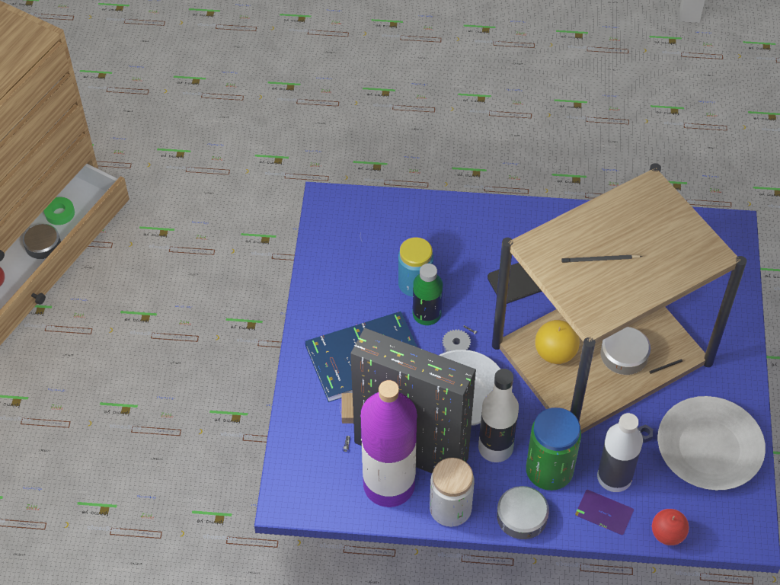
| pixel (372, 492) z-depth | 2.49 metres |
| the jar at pixel (452, 492) camera distance | 2.40 metres |
| range to the bottle at pixel (427, 295) | 2.65 metres |
| farther from viewpoint pixel (379, 551) vs pixel (517, 366) | pixel (379, 551) |
| closer to camera (pixel (778, 469) vs pixel (614, 205)) | pixel (614, 205) |
| camera range to pixel (465, 227) | 2.85 metres |
